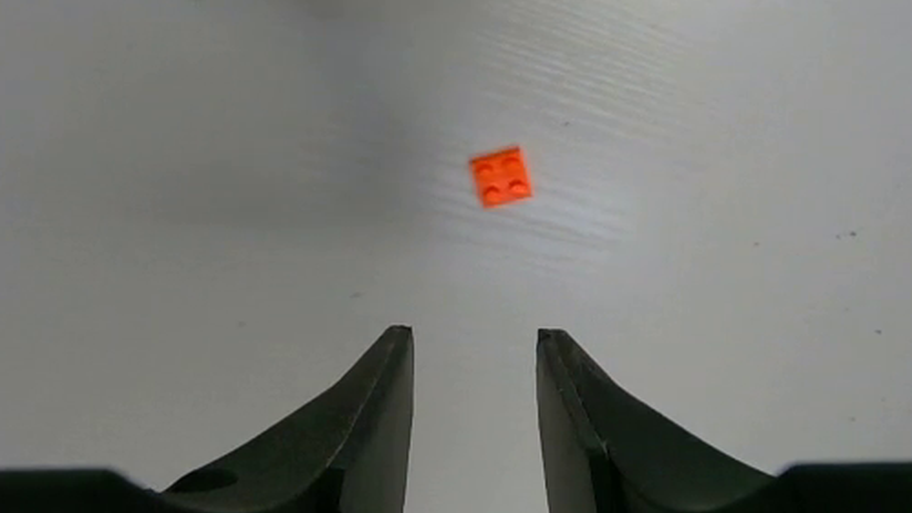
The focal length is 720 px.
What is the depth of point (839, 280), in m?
0.250
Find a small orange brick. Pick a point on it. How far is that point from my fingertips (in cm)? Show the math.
Where the fingertips would meet: pixel (472, 339), depth: about 14.9 cm
Small orange brick: pixel (498, 172), depth: about 22.0 cm
Forward = object depth - fingertip depth = 22.0 - 14.9 = 7.1 cm
Right of the fingertips: about 0.7 cm
Down from the fingertips: about -4.1 cm
Distance = sqrt(forward^2 + right^2 + down^2) = sqrt(7.1^2 + 0.7^2 + (-4.1)^2) = 8.2 cm
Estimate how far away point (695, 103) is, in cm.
21.3
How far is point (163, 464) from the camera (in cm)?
27.8
